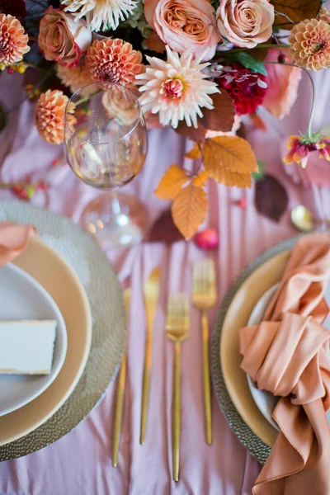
> What's the as-the-crow-flies distance from the gold knife @ 148,354 to the wine glass @ 107,159? Reply in plain English.
Estimated: 9.1 inches.
> Distance of the gold knife @ 148,354 from the lens? Reply in plain English.
Roughly 31.2 inches.
> What depth does the camera see the wine glass @ 107,159 at? Reply in plain English.
28.6 inches.
> I want to know how far the gold fork @ 176,336 is from the camera. Reply in plain English.
Looks like 31.5 inches.
> What's the distance to point 304,309 from the camera position? Reply in plain English.
Roughly 28.5 inches from the viewpoint.
> Tell me the distance from the viewpoint to point 318,310. Reply in plain English.
Approximately 28.8 inches.
> Camera distance of point 16,282? Reply in plain English.
29.3 inches.
